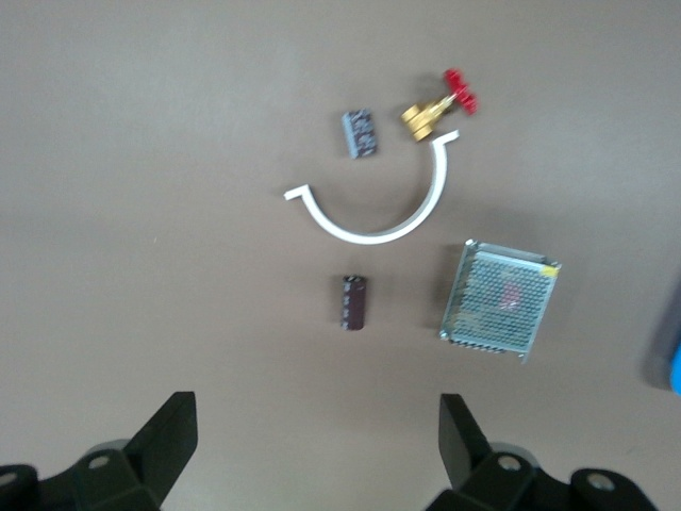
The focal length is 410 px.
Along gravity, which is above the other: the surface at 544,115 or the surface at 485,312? The surface at 485,312
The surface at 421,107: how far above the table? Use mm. Approximately 20 millimeters
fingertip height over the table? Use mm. Approximately 341 millimeters
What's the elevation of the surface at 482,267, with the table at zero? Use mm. Approximately 39 millimeters
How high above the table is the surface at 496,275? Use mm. Approximately 39 millimeters
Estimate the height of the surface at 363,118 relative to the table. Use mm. Approximately 24 millimeters
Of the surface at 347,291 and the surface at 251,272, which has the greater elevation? The surface at 347,291
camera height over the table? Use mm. Approximately 484 millimeters
